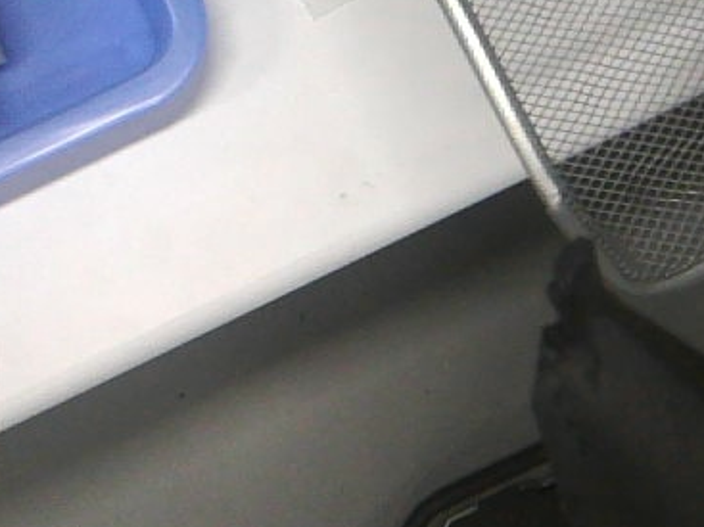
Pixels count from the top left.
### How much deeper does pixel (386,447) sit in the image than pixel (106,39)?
The extra depth of pixel (386,447) over pixel (106,39) is 754 millimetres.

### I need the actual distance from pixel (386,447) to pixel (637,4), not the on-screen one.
The 3D distance between pixel (386,447) and pixel (637,4) comes to 806 millimetres.

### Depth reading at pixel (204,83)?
Seen from the camera, pixel (204,83) lies at a depth of 374 millimetres.

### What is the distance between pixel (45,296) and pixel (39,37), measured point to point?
The distance separating pixel (45,296) and pixel (39,37) is roughly 105 millimetres.

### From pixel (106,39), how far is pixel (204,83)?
Pixel (106,39) and pixel (204,83) are 44 millimetres apart.

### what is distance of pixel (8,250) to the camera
Pixel (8,250) sits 364 millimetres from the camera.

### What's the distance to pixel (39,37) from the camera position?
Pixel (39,37) appears at a camera distance of 368 millimetres.

